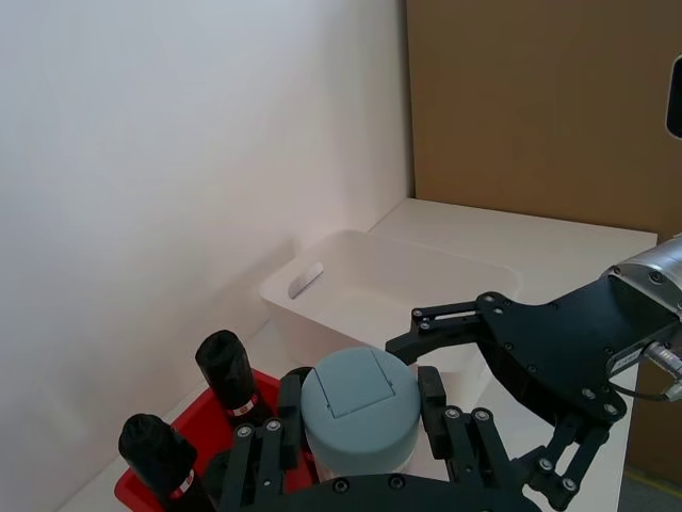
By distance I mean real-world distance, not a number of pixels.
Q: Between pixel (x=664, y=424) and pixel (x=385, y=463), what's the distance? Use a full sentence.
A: The distance from pixel (x=664, y=424) to pixel (x=385, y=463) is 1.095 meters.
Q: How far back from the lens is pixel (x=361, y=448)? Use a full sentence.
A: From where the picture was taken, pixel (x=361, y=448) is about 0.165 meters away.
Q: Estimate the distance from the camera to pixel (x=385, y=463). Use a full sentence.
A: Relative to the camera, pixel (x=385, y=463) sits at a depth of 0.168 meters.
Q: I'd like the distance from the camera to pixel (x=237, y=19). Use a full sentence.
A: Pixel (x=237, y=19) lies at roughly 0.520 meters from the camera.
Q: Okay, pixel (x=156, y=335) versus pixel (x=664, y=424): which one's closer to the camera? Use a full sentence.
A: Of pixel (x=664, y=424) and pixel (x=156, y=335), the one nearer the lens is pixel (x=156, y=335).
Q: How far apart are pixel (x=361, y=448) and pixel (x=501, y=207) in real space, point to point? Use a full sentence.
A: The vector from pixel (x=361, y=448) to pixel (x=501, y=207) has a length of 0.809 meters.
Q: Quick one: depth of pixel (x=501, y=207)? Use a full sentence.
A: Pixel (x=501, y=207) lies at roughly 0.885 meters from the camera.
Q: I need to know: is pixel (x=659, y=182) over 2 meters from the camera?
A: no
